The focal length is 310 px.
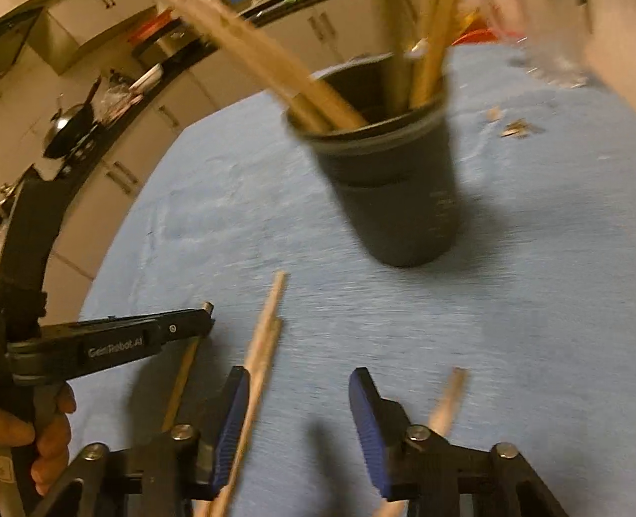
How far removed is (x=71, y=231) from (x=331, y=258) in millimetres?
1012

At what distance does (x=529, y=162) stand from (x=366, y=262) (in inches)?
6.02

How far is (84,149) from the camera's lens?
3.190ft

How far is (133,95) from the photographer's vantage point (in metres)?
1.138

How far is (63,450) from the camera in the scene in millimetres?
103

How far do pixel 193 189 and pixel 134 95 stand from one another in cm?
128.5

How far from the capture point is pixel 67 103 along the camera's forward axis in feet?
3.628

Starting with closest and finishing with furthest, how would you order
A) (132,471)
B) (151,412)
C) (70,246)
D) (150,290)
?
(132,471) < (151,412) < (150,290) < (70,246)

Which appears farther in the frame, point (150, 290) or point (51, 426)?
point (150, 290)

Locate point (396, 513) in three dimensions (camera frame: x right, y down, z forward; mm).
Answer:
(39, 116, 103)

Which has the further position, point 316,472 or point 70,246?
point 70,246

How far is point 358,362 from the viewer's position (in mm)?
159

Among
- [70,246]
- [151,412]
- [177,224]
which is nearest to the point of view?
[151,412]

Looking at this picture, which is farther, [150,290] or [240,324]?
[150,290]

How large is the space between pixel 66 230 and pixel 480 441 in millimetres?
1133

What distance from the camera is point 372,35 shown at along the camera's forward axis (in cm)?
106.4

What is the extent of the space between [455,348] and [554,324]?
0.195 ft

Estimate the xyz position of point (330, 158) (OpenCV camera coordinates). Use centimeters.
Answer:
(0.6, -4.3, 12.7)

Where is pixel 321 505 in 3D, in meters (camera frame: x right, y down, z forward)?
(0.004, 0.124, 0.119)

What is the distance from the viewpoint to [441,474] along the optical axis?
0.188ft

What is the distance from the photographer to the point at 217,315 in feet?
0.719

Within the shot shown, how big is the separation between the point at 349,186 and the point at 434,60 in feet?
0.238

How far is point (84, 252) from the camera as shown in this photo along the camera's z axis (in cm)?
82.4
